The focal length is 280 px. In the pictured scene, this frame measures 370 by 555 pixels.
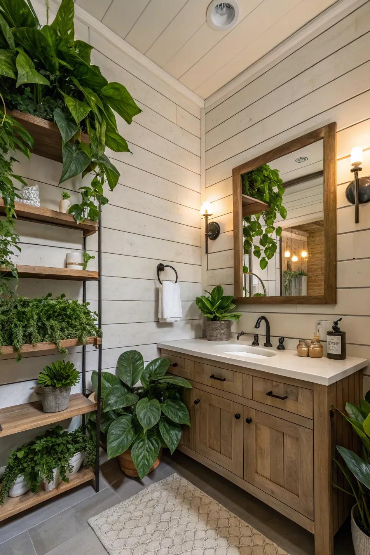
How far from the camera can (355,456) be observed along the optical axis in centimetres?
115

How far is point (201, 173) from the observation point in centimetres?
272

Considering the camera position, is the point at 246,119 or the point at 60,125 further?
the point at 246,119

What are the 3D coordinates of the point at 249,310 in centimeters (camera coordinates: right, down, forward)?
(51, 26, 223)

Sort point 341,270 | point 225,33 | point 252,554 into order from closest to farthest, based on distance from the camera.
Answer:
point 252,554, point 341,270, point 225,33

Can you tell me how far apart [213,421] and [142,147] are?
206cm

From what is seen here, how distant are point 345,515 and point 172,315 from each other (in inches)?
58.8

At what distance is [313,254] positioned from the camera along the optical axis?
1834 mm

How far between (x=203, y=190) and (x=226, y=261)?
0.76 metres

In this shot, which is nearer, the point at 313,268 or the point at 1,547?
the point at 1,547

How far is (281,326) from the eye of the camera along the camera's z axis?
6.59ft

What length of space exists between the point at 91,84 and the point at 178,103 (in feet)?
4.28

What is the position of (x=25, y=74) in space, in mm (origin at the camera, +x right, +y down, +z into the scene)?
(-668, -850, 1204)

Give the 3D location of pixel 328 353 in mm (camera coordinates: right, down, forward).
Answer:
(819, 436, 1603)

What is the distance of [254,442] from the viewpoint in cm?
151

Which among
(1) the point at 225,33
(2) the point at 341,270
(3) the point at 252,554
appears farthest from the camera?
(1) the point at 225,33

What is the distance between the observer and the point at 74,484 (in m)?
1.54

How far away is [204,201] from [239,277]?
2.77 ft

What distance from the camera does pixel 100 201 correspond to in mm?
1662

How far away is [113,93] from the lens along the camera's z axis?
1.50 meters

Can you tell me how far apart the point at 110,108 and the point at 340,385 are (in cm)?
190

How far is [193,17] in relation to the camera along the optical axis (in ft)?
6.34

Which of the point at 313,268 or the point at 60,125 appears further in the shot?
the point at 313,268
